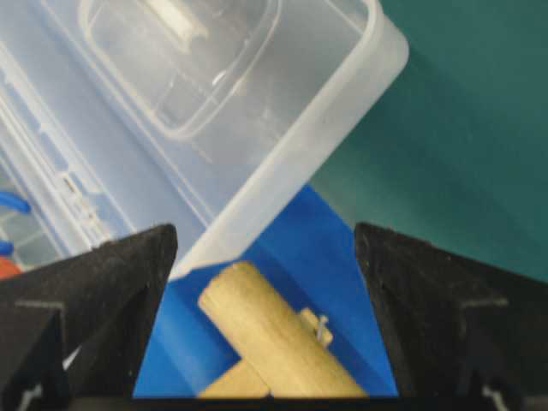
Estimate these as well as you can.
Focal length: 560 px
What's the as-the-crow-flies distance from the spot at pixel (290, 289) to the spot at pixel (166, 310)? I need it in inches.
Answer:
3.4 inches
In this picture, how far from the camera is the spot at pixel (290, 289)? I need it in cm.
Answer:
38.6 centimetres
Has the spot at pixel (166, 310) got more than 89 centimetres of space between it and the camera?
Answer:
No
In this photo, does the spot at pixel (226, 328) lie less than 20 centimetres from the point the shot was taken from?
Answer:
No
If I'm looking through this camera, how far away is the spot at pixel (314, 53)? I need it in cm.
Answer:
35.1 centimetres
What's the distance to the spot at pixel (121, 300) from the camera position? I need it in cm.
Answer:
11.4 centimetres
